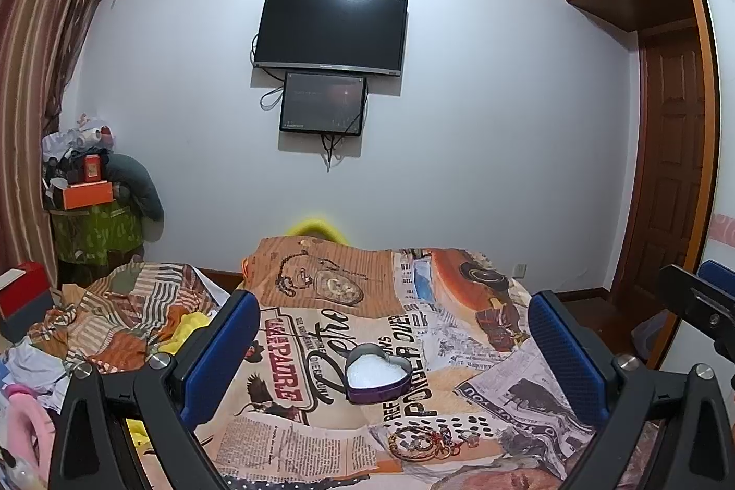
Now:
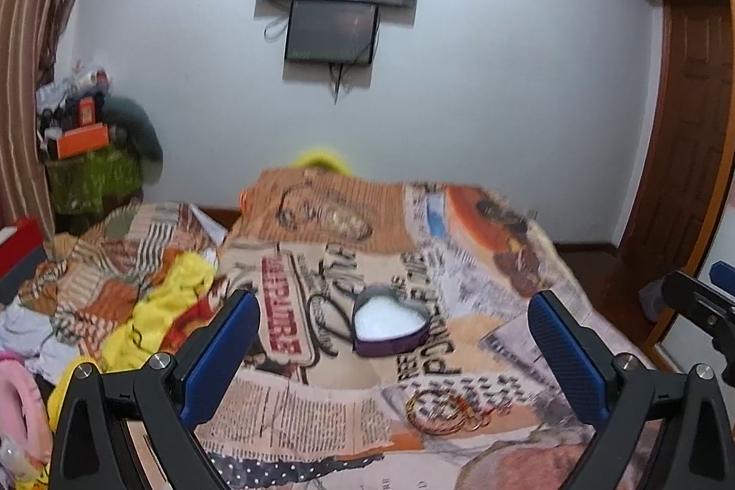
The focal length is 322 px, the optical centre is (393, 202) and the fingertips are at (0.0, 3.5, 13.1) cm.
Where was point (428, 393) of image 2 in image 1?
[408, 430]
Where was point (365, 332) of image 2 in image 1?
[356, 383]
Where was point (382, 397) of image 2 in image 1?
[370, 434]
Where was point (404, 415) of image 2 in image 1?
[387, 446]
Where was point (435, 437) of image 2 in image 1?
[412, 463]
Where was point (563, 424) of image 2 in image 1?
[525, 452]
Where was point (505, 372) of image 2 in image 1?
[475, 414]
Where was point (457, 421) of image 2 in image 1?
[432, 451]
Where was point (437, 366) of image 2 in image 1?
[416, 409]
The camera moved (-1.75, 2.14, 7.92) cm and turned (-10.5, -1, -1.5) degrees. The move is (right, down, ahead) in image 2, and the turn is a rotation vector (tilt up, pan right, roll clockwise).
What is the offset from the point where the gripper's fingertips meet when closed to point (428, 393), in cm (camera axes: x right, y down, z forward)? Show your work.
In image 1: (408, 430)
Lens distortion: too large to triangulate
Depth ≈ 27.6 cm
Right of the camera ≈ 3.5 cm
Down from the camera ≈ 18.9 cm
Offset = (right, down, depth) − fingertips = (3.5, 18.9, 27.6) − (0.0, 3.5, 13.1) = (3.5, 15.4, 14.5) cm
Is that point where the fingertips would close? no
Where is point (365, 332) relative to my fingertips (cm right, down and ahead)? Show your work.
In image 1: (356, 383)
Lens distortion: too large to triangulate
Depth ≈ 36.4 cm
Right of the camera ≈ -3.4 cm
Down from the camera ≈ 15.7 cm
Offset = (right, down, depth) − fingertips = (-3.4, 15.7, 36.4) − (0.0, 3.5, 13.1) = (-3.4, 12.2, 23.3) cm
Is that point where the fingertips would close? no
